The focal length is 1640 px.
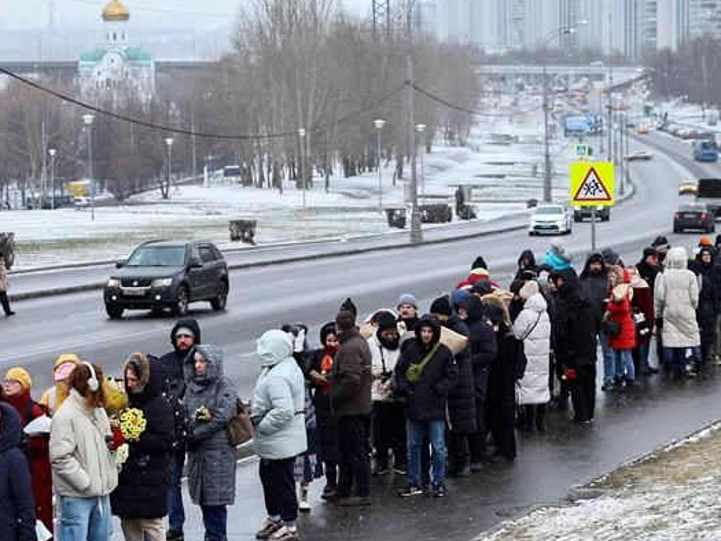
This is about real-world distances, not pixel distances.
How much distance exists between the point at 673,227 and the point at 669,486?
5654 cm

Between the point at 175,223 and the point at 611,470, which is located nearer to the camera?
the point at 611,470

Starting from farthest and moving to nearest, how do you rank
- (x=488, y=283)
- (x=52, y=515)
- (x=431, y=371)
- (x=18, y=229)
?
(x=18, y=229)
(x=488, y=283)
(x=431, y=371)
(x=52, y=515)

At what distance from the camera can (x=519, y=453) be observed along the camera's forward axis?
53.9 feet

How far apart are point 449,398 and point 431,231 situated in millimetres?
56709

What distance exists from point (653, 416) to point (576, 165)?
28.2 ft

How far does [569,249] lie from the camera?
183 ft

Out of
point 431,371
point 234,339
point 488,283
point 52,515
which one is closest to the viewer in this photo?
point 52,515

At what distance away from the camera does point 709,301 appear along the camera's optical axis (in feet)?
73.5

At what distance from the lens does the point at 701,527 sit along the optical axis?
11.3 meters

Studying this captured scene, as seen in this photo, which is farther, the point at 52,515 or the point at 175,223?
the point at 175,223

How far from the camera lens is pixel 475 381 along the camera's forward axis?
15.4 meters

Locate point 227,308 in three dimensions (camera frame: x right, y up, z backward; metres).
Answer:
(-2.80, -0.79, -34.34)

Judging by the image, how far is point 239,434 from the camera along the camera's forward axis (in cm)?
1190

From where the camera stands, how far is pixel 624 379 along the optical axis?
68.6ft

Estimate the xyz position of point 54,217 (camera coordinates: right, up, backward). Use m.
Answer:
(-14.55, 2.52, -77.47)

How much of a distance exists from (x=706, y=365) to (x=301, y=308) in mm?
12097

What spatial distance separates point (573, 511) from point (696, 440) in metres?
3.66

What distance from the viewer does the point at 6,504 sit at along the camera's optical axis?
9.64m

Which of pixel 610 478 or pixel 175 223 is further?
pixel 175 223

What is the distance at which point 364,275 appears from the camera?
4320 cm

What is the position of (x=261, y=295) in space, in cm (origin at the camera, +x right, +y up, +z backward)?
(-225, -58, -3719)

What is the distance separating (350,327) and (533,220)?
172 ft
